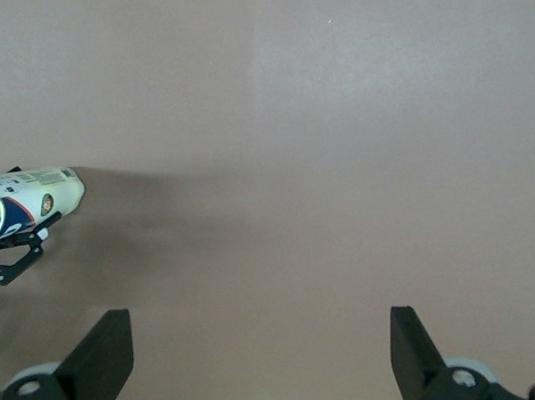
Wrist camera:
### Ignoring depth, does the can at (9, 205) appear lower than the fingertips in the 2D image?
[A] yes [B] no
B

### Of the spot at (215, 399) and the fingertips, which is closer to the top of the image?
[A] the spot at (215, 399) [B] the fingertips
B

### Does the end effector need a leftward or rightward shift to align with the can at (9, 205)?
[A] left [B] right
A

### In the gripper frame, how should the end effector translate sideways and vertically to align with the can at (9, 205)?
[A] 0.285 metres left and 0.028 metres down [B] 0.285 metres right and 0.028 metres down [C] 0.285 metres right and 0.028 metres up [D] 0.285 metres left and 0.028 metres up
A

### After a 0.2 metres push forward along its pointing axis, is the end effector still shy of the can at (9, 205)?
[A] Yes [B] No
A

